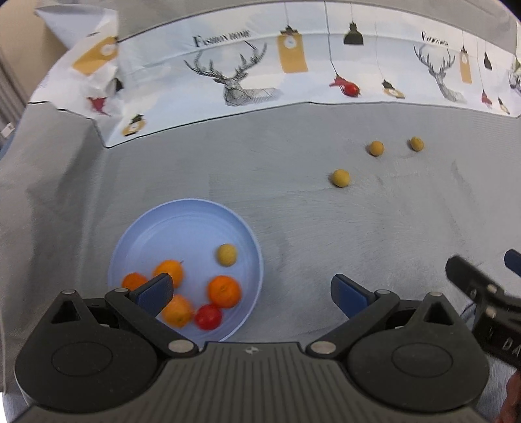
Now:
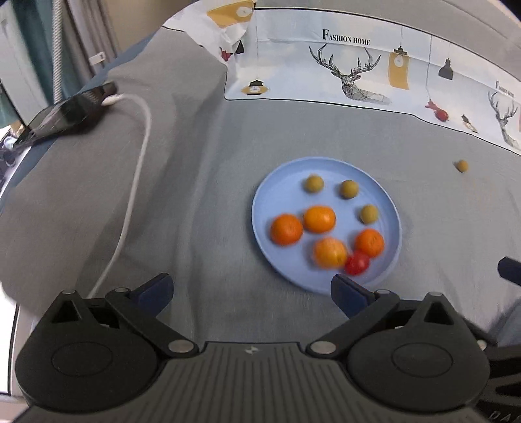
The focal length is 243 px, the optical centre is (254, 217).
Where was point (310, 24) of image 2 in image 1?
[179, 36]
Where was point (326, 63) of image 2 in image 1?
[207, 72]
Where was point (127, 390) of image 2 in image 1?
on the gripper
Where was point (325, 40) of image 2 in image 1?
[198, 47]
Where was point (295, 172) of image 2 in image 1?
[154, 222]
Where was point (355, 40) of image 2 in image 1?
[232, 36]
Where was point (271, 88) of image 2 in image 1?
[148, 121]
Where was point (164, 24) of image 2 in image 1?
[32, 99]
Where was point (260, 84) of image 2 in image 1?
[140, 118]
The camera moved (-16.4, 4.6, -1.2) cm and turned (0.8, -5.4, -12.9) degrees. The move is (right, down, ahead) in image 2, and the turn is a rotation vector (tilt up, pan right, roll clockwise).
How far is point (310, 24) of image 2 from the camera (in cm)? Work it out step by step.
Match in image 1: (179, 36)
Lens distortion: too large to triangulate
Depth by eye ≈ 42.4 cm
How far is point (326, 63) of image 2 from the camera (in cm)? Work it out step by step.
Match in image 1: (207, 72)
Lens distortion: too large to triangulate
Depth by eye ≈ 49.5 cm
